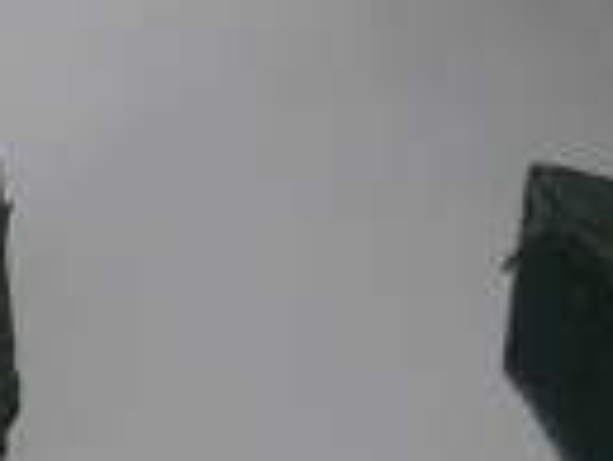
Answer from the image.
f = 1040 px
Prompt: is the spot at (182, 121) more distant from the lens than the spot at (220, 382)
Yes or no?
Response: yes

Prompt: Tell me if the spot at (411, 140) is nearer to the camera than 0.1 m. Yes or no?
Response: no

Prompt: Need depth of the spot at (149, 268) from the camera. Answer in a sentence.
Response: The depth is 0.225 m.

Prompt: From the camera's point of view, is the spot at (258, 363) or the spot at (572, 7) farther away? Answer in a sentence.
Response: The farther one is the spot at (572, 7).

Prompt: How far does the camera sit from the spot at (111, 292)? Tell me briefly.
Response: 0.217 m, roughly.

